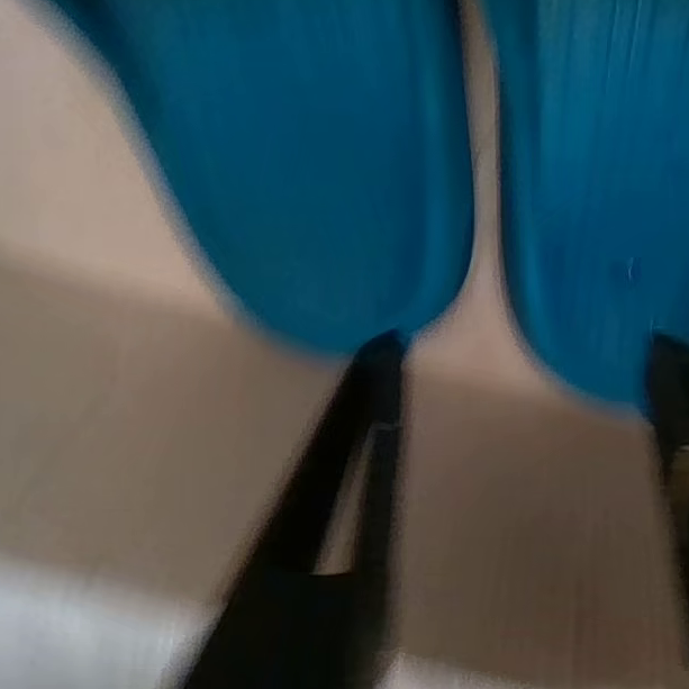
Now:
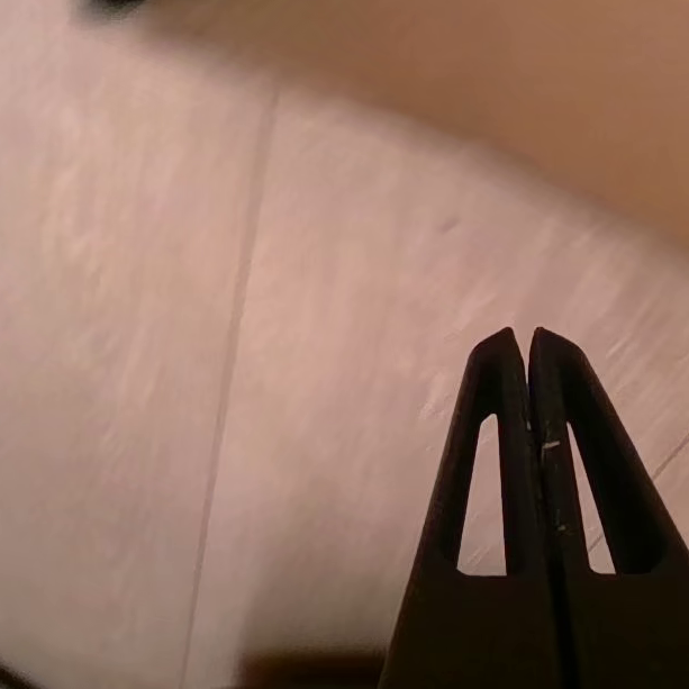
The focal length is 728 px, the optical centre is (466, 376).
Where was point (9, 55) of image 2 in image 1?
out of view
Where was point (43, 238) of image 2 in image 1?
out of view
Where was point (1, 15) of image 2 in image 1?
out of view
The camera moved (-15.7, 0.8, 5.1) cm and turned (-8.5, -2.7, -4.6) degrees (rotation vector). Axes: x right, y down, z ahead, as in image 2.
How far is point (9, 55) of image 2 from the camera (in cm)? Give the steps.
In image 1: out of view, so can't triangulate
Depth by eye ≈ 26.8 cm
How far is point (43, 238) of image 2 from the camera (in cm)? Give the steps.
In image 1: out of view, so can't triangulate
Depth by eye ≈ 32.7 cm
